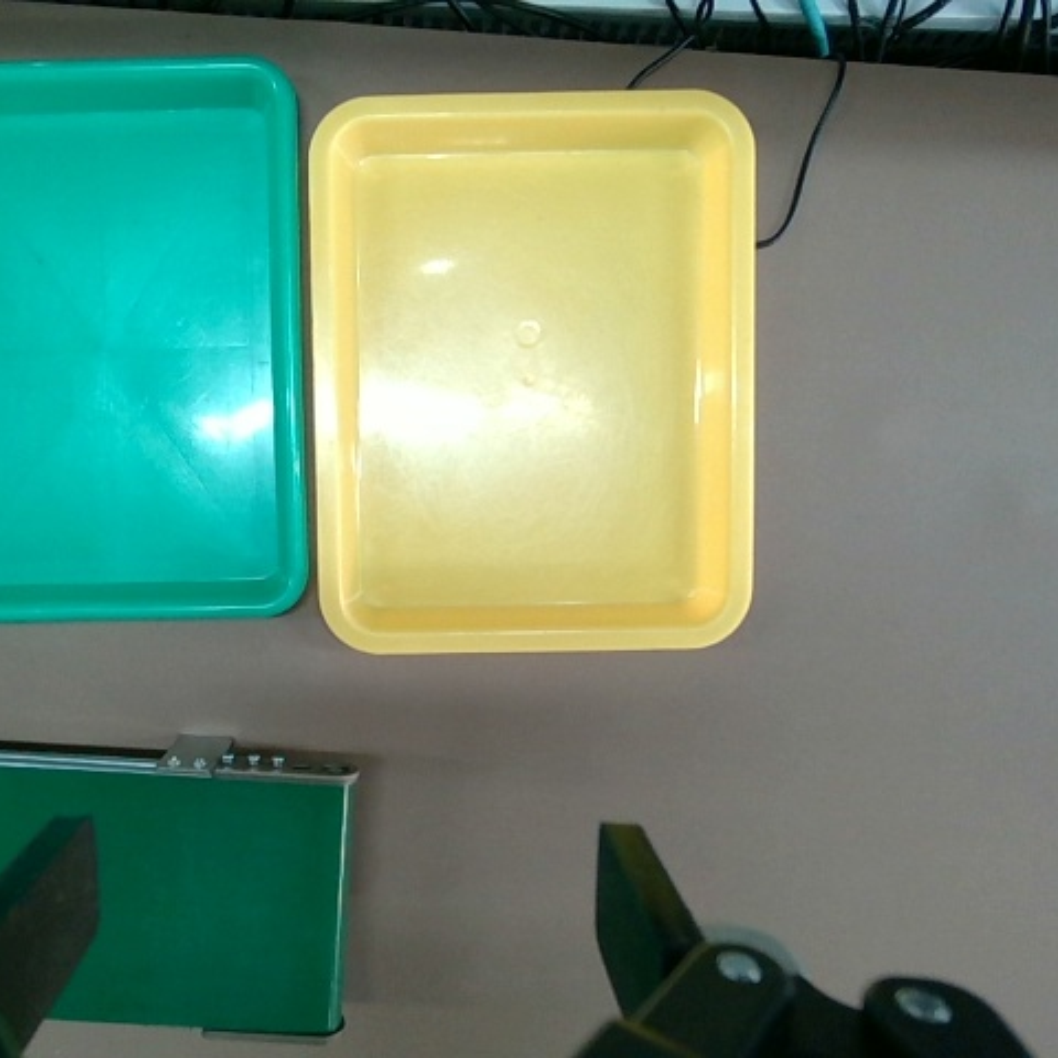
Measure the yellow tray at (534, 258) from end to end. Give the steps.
Real span ≈ 33.2 cm
Endpoints: (530, 95), (537, 648)
Apparent span = √((537 - 530)² + (648 - 95)²) = 553 px
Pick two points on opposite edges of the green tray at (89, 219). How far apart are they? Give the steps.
Real span ≈ 33.6 cm
Endpoints: (84, 63), (97, 619)
Apparent span = √((97 - 84)² + (619 - 63)²) = 556 px
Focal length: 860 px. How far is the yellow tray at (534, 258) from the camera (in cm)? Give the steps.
Distance = focal length × real span / apparent span = 860 × 33.2 / 553 = 51.6 cm
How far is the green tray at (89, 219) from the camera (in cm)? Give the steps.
Distance = focal length × real span / apparent span = 860 × 33.6 / 556 = 52.0 cm
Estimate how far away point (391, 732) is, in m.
0.553
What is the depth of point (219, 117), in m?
0.531
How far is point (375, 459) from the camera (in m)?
0.540
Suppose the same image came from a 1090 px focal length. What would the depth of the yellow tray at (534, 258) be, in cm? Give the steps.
Distance = focal length × real span / apparent span = 1090 × 33.2 / 553 = 65.4 cm
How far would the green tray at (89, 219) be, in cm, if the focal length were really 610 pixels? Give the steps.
Distance = focal length × real span / apparent span = 610 × 33.6 / 556 = 36.9 cm
